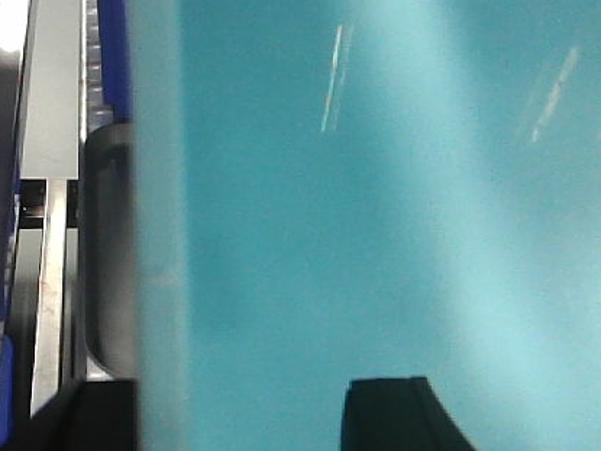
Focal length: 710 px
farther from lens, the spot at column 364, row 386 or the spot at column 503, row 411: spot at column 503, row 411
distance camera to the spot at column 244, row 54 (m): 0.237
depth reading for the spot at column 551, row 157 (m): 0.212
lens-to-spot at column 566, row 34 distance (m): 0.215
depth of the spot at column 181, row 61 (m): 0.243
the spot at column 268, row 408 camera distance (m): 0.221
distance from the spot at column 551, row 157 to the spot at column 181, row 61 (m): 0.122
